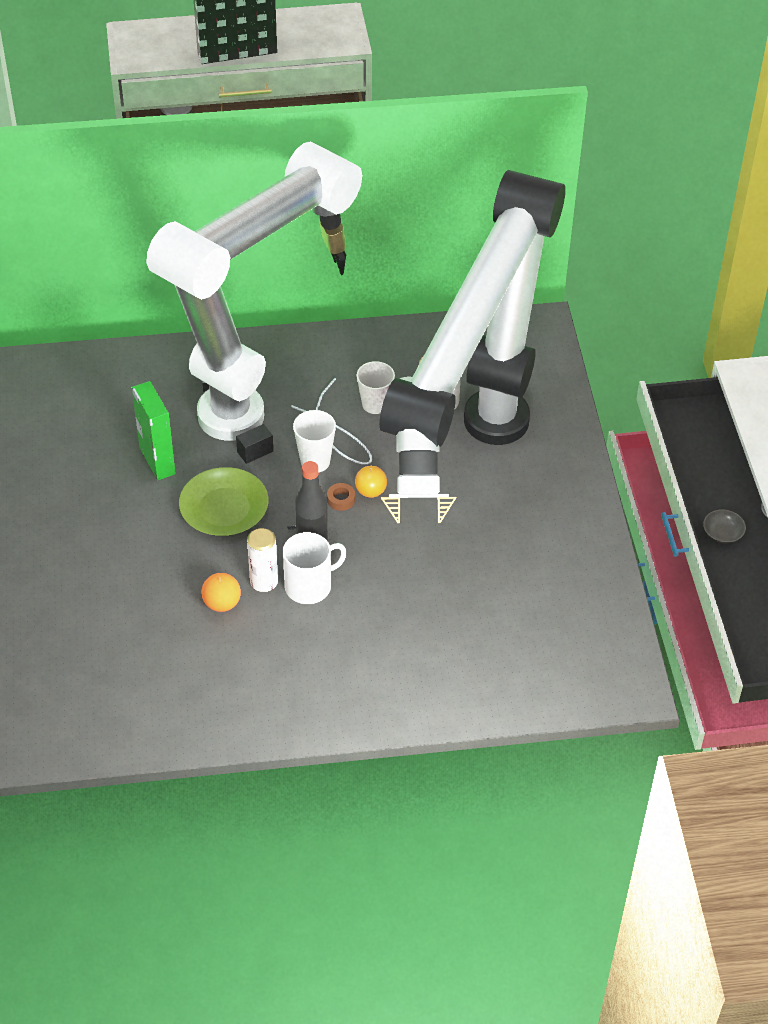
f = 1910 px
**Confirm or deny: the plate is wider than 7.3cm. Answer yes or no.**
yes

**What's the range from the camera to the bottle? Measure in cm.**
355cm

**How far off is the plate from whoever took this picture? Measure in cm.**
375cm

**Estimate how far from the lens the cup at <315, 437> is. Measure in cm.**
381cm

